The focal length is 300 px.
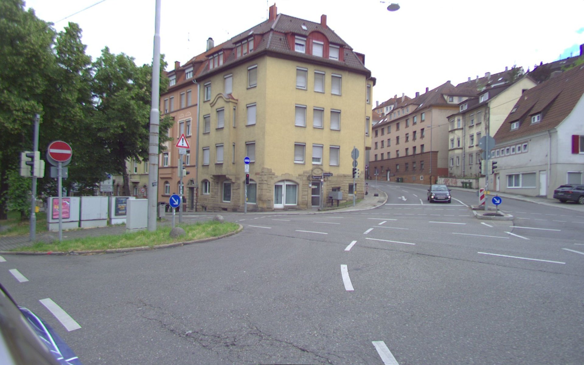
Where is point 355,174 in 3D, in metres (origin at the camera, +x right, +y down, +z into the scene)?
(5.48, -0.58, 24.47)

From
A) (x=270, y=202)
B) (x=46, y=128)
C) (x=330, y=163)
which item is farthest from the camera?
(x=330, y=163)

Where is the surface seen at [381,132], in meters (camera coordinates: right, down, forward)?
(22.41, -11.46, 72.46)

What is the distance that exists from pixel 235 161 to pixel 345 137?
34.2ft

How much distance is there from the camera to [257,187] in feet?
83.7

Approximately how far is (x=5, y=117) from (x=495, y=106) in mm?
50061

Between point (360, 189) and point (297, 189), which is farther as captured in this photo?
point (360, 189)

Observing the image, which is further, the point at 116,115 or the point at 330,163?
the point at 330,163

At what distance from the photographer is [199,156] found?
104ft

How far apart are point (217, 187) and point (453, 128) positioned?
38.9m

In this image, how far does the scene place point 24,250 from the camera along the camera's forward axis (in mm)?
8678

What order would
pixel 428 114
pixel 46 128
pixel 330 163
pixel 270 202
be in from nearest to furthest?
pixel 46 128 < pixel 270 202 < pixel 330 163 < pixel 428 114

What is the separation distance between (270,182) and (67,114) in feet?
47.1

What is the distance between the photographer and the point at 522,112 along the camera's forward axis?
111ft

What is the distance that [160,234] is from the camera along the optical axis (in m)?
10.5

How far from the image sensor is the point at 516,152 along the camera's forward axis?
32.4 meters

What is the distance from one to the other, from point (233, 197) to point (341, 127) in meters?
11.7

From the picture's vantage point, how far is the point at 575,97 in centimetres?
2693

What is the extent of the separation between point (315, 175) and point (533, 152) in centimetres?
2187

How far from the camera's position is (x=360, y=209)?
23.1m

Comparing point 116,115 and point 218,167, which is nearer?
point 116,115

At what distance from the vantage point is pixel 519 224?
12.3 meters

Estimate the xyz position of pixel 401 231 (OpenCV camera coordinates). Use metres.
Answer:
(3.99, 1.69, 10.66)
